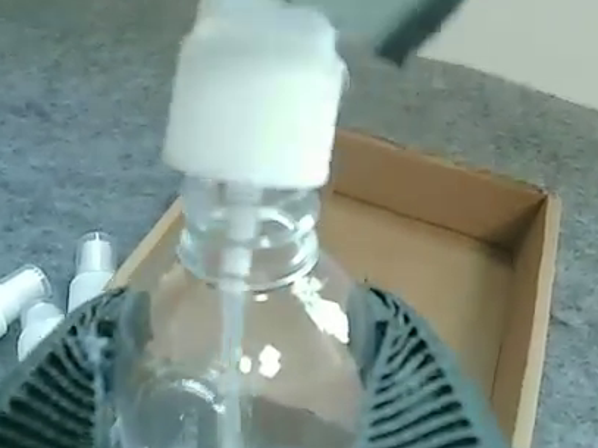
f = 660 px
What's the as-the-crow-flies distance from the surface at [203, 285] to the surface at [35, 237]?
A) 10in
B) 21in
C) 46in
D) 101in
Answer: A
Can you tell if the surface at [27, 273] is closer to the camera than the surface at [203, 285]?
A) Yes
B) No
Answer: B
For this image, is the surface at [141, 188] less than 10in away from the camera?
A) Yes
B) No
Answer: B
